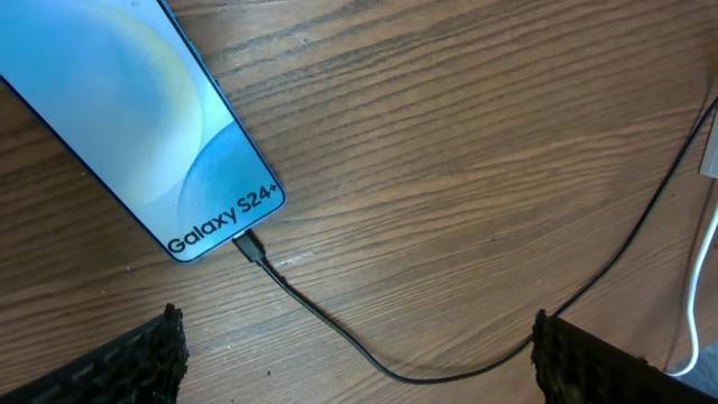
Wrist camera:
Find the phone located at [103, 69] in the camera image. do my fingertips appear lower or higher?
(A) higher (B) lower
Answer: B
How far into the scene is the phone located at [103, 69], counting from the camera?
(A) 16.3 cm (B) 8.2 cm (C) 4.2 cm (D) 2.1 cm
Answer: A
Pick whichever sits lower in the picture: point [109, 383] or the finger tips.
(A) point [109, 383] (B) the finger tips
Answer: A
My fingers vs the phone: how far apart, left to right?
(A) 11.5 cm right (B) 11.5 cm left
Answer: B
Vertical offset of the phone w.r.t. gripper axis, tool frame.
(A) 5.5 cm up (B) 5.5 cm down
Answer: A
